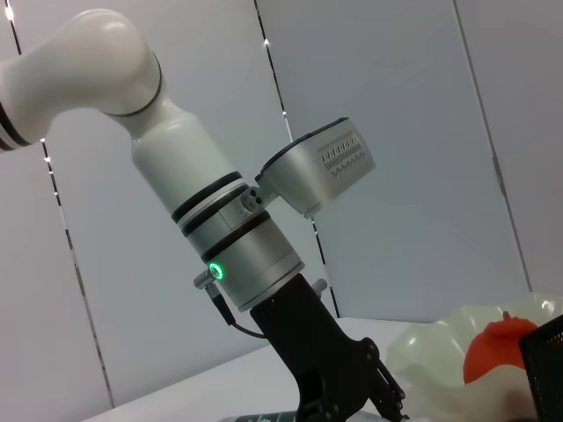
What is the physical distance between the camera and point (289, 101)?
96.7 centimetres

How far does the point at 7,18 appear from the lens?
0.799 metres

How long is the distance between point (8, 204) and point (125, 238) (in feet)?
0.559

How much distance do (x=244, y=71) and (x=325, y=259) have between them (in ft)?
1.224

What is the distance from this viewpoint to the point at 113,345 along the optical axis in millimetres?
824

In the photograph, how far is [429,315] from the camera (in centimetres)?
79.2

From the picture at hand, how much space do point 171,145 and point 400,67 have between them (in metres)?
0.440

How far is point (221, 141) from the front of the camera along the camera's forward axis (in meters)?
0.930

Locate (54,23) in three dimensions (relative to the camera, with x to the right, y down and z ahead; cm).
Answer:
(-35.9, -29.2, 83.1)

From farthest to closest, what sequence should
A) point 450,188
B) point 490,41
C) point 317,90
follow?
point 317,90, point 450,188, point 490,41

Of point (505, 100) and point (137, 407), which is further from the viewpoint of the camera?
point (137, 407)

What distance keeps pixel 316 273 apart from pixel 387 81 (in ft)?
1.269

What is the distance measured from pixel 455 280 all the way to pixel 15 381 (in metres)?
0.632

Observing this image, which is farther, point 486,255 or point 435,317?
point 435,317

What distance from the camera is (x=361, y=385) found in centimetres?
37.8

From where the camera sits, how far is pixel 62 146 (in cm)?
81.8

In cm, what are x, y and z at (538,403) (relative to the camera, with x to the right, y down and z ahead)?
(13.5, 10.4, 29.0)

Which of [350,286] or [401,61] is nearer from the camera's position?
[401,61]

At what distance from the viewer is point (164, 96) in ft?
1.314

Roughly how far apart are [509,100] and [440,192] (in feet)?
0.518

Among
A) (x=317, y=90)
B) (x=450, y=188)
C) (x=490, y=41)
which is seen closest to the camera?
(x=490, y=41)

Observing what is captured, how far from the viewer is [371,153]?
2.671ft

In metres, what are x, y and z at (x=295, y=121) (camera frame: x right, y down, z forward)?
(0.014, -0.164, 0.968)
